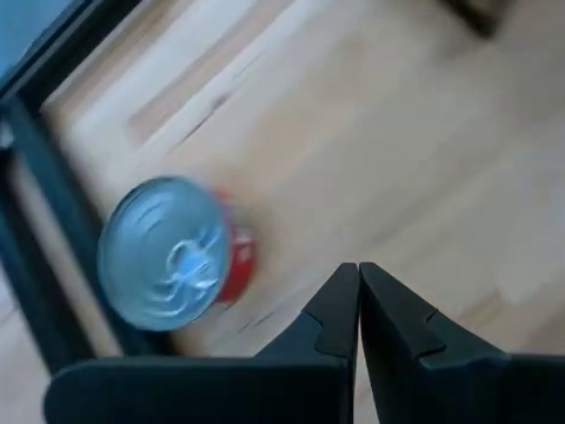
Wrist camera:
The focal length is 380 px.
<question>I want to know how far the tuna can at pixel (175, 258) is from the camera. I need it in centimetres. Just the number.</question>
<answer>21.1</answer>
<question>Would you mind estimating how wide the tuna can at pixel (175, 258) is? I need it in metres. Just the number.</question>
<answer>0.088</answer>
